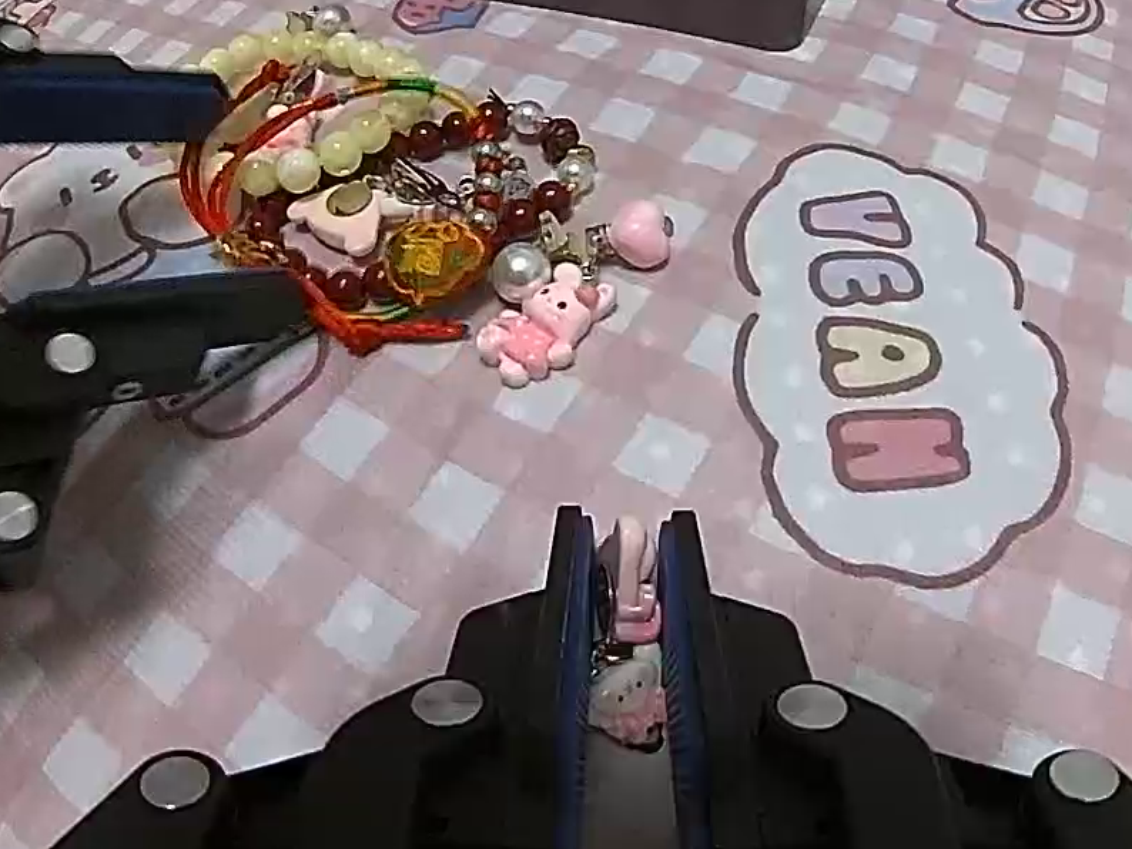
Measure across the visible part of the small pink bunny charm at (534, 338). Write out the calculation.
Real span ≈ 2.4 cm
Edges: (497, 369), (601, 284)
Apparent span = √((601 - 497)² + (369 - 284)²) = 134 px
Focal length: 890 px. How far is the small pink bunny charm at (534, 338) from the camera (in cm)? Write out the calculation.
Depth = focal length · real span / apparent span = 890 · 2.4 / 134 = 15.9 cm
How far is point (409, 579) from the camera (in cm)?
12.7
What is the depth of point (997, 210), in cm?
17.1
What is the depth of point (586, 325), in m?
0.155
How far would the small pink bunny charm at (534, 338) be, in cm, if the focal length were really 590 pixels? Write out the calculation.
Depth = focal length · real span / apparent span = 590 · 2.4 / 134 = 10.6 cm
